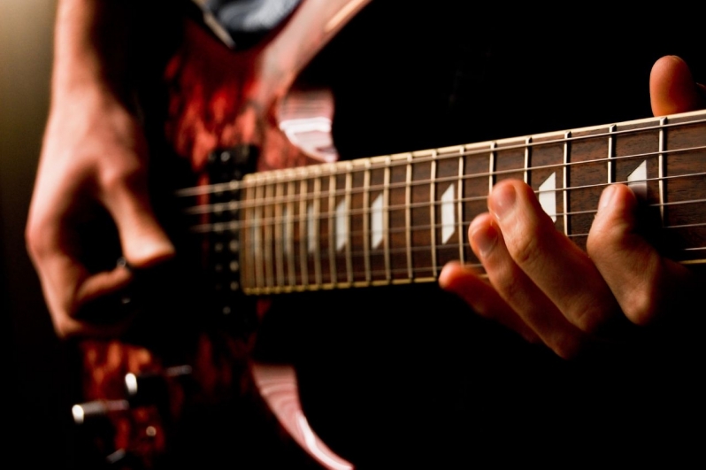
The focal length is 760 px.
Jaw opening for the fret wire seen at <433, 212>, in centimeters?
0.3
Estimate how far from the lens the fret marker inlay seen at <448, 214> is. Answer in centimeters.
31.7
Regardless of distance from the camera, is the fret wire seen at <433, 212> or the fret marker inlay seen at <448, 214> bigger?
fret wire
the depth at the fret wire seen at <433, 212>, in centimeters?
32.1
